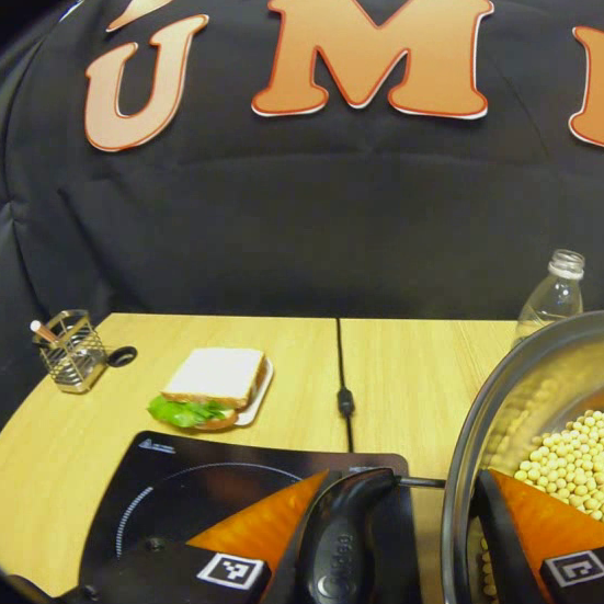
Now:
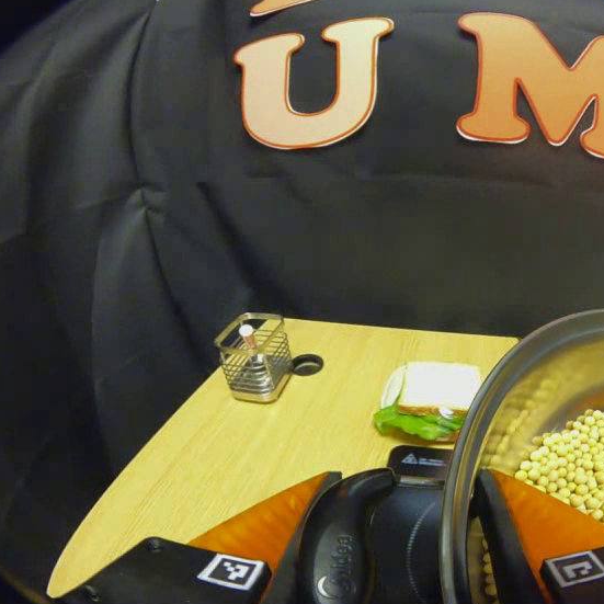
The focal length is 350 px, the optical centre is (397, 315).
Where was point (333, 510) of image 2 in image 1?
on the gripper
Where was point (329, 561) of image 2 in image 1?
on the gripper
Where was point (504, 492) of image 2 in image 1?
on the gripper
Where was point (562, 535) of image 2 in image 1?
on the gripper
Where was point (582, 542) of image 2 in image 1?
on the gripper
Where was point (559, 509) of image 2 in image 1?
on the gripper
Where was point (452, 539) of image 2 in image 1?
on the gripper
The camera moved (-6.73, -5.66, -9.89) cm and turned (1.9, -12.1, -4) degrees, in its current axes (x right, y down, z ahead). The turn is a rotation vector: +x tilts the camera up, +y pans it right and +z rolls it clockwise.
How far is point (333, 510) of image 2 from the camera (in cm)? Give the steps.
Same point in image 1: it moves with the camera, so can't triangulate
Estimated depth ≈ 9.5 cm
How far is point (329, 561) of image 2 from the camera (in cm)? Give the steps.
Same point in image 1: it moves with the camera, so can't triangulate
Estimated depth ≈ 7.0 cm
